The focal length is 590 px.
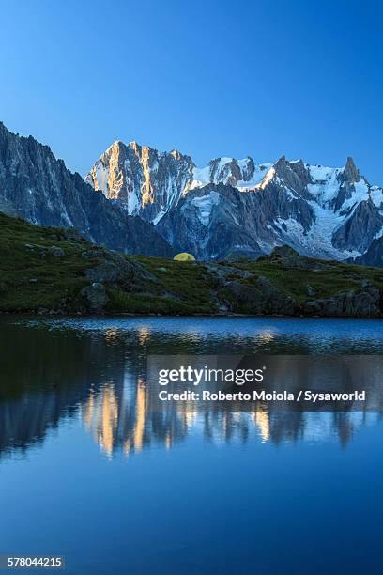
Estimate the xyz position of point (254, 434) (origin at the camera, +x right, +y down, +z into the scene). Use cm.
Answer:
(336, 778, 3142)

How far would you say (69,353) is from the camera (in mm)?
60312

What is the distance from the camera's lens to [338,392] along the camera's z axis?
44500 mm

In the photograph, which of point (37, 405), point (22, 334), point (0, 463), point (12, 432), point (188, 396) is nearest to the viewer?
point (0, 463)

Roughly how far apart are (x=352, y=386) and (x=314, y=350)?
24582mm

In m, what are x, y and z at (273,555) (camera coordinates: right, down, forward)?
(2.43, 7.94, 17.58)

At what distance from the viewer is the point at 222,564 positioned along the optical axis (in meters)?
17.0

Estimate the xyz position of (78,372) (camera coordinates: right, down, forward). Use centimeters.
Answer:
(-933, 700, 4891)

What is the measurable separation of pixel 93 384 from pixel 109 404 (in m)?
6.98

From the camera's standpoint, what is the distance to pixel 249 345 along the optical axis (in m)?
75.5

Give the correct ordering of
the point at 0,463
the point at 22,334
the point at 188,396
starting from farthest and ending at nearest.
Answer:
the point at 22,334 > the point at 188,396 > the point at 0,463

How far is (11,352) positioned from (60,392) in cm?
2002

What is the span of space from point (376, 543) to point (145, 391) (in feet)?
82.3

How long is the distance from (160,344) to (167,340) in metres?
5.11

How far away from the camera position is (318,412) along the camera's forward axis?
37781mm

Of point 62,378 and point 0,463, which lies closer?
point 0,463

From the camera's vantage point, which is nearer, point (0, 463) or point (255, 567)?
point (255, 567)

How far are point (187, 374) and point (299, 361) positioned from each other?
14667 mm

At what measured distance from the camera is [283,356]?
6450 cm

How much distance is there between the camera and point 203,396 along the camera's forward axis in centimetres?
4197

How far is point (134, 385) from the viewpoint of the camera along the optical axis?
44.0 metres

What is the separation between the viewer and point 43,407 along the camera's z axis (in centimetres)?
3534
